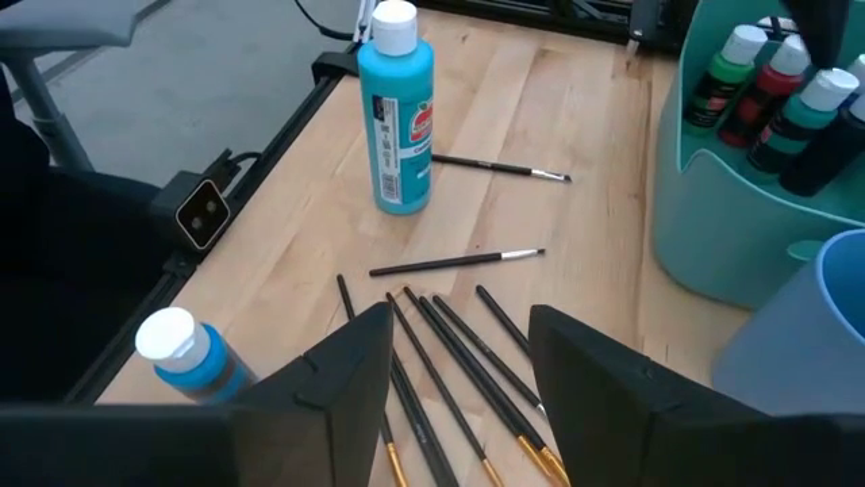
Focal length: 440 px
Using top-left origin pixel coordinates, which of the small teal paint bottle at (181, 344) or the white-capped blue bottle at (395, 60) has the minimum vertical coordinate? Answer in JSON.
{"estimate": "the white-capped blue bottle"}

Should a gripper that must stay clear of the white-capped blue bottle at (395, 60) avoid moving right from the small teal paint bottle at (181, 344), as seen by the camera? Answer in JSON.
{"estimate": "yes"}

If a scanner swept across the photo starting from its right edge, which would it reach first, the small teal paint bottle at (181, 344) or the white-capped blue bottle at (395, 60)? Answer in JSON.
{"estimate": "the white-capped blue bottle"}

